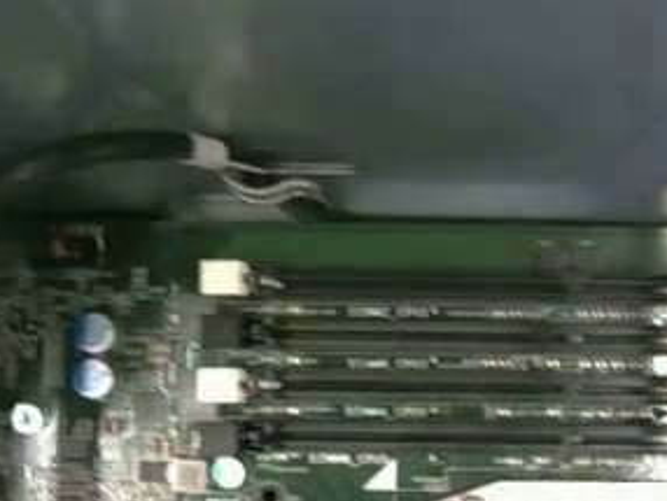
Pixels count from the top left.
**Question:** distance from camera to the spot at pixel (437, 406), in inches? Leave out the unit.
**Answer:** 7.5

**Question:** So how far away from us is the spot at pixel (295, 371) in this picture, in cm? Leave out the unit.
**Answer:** 18.9

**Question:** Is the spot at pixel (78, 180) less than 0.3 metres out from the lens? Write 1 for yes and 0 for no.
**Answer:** 1

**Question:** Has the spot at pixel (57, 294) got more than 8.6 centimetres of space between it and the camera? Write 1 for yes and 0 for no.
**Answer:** 1

